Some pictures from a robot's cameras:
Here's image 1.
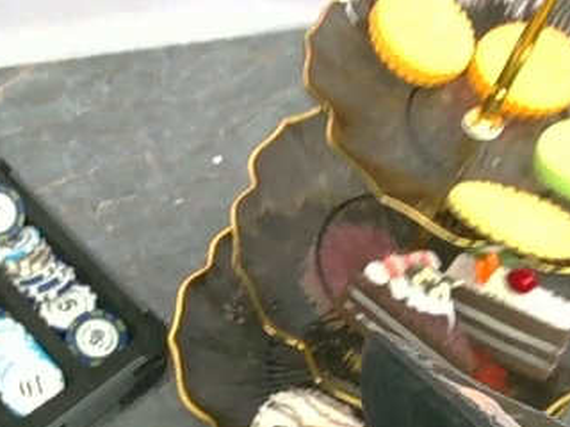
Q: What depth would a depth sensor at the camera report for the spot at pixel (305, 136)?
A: 448 millimetres
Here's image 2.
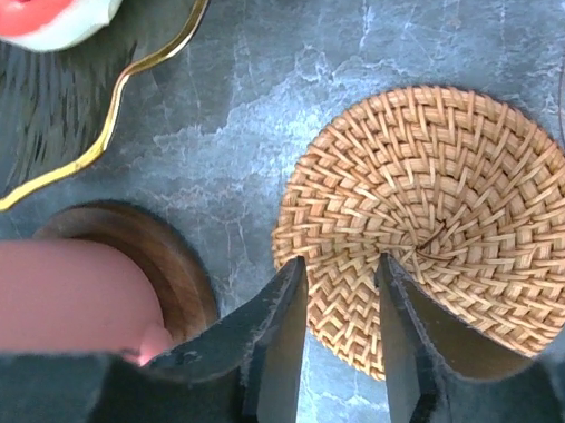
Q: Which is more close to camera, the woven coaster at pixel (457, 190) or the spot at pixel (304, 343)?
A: the woven coaster at pixel (457, 190)
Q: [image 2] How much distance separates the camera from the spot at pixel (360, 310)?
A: 162 millimetres
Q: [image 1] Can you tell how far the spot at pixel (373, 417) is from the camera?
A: 144 millimetres
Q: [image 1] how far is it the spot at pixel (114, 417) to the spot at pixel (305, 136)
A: 214 millimetres
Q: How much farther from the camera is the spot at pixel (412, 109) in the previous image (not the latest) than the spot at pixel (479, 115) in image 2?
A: 214 millimetres
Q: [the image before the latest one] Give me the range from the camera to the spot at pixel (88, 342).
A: 471 millimetres
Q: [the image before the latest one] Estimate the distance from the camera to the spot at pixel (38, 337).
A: 464 millimetres
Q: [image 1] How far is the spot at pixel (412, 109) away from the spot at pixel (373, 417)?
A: 221 millimetres
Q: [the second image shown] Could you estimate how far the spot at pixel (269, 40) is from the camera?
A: 157 millimetres
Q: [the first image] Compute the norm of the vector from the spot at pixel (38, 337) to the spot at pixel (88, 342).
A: 32 millimetres
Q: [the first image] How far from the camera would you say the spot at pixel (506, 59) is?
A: 326 millimetres
